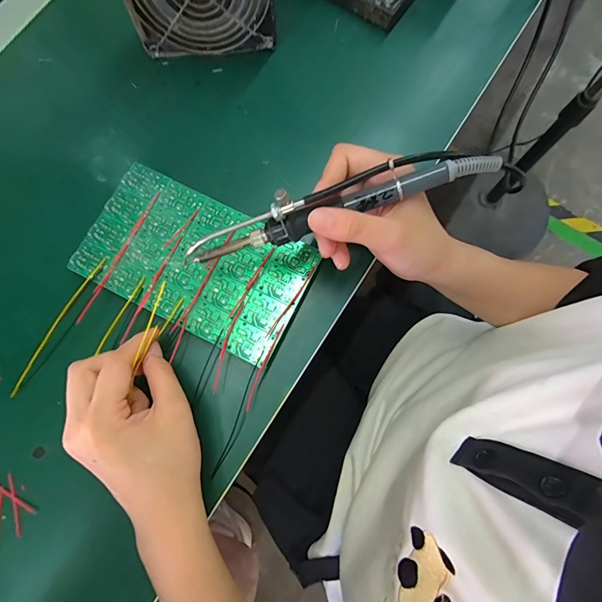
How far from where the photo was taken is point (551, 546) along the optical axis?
17.8 cm

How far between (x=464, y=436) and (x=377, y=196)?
0.555 feet

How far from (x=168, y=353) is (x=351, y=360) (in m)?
0.23

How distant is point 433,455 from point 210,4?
38.2 centimetres

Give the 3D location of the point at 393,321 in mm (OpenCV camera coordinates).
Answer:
(111, 25, 445)

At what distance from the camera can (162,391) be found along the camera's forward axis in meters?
0.23

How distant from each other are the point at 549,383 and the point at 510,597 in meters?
0.11

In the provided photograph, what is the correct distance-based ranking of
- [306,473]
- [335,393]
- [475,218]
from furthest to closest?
[475,218] → [335,393] → [306,473]

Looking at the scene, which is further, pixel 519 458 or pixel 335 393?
pixel 335 393

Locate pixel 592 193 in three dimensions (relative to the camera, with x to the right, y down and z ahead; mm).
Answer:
(895, -330, 1165)

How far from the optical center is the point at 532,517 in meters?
0.19

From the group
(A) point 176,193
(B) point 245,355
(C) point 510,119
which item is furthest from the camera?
(C) point 510,119

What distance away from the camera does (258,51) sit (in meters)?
0.34

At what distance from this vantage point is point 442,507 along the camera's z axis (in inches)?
8.58

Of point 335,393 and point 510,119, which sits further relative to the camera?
point 510,119

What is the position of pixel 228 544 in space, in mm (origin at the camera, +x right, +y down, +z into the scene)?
(-160, 534, 786)

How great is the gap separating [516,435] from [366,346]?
0.745ft

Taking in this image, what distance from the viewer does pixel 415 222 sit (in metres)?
0.24

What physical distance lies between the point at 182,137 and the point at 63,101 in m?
0.12

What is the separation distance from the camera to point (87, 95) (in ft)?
1.08

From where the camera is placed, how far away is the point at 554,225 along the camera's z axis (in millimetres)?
1148

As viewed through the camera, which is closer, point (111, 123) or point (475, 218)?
point (111, 123)

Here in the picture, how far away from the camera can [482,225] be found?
1.10 metres
